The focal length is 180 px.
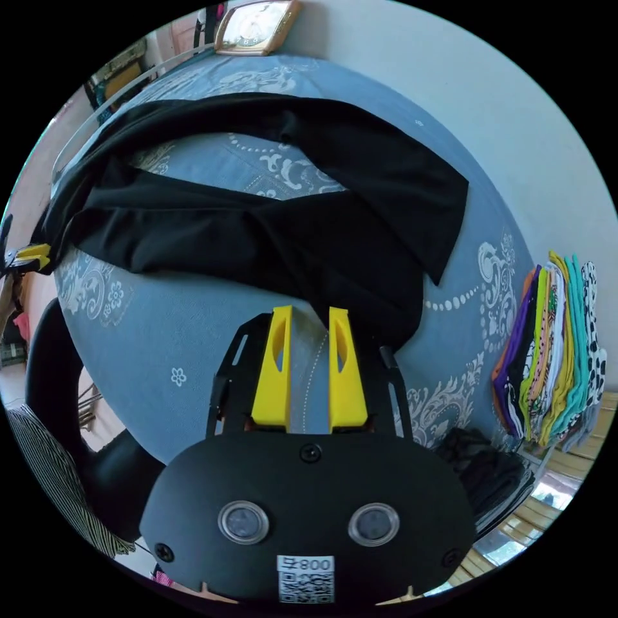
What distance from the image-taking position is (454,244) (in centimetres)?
28.7

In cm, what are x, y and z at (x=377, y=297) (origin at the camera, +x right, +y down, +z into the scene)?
(9.7, -2.5, 25.2)

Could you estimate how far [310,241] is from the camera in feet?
0.798

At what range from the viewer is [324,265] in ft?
0.807

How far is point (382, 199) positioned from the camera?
0.848 ft

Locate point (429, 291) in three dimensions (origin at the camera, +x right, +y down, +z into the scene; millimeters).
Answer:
(207, -39, 277)

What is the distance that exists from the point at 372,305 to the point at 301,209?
0.169m

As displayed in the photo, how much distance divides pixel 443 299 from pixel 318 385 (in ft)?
0.894

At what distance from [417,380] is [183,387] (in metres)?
0.381

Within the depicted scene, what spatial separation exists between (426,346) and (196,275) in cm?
38.7

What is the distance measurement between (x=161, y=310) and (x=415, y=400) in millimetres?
446

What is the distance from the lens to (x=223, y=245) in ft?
0.696

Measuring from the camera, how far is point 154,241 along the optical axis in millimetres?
193

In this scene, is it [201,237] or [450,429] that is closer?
[201,237]

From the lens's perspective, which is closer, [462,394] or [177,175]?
[177,175]

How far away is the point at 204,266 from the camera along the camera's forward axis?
0.701 ft

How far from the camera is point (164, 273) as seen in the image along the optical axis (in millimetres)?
216

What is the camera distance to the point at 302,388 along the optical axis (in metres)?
0.247

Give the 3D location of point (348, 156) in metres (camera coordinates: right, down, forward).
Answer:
(0.067, -0.279, 0.244)

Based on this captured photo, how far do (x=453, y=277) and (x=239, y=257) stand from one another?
0.380 meters
